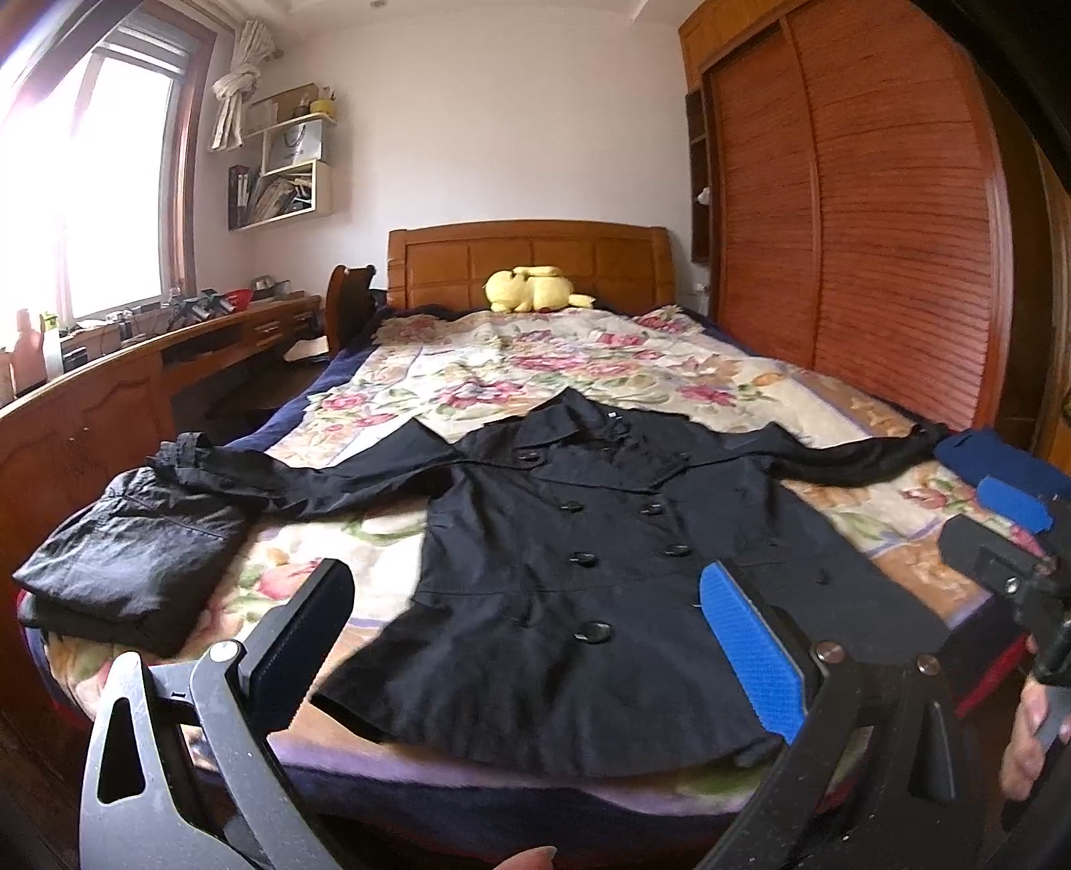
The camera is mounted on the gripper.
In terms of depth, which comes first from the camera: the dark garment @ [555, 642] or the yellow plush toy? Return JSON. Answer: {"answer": "dark garment"}
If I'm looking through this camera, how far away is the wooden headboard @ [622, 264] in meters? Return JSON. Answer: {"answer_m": 1.84}
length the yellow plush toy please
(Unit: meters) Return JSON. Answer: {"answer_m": 0.37}
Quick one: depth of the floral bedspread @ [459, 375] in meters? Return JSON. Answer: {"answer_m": 0.99}
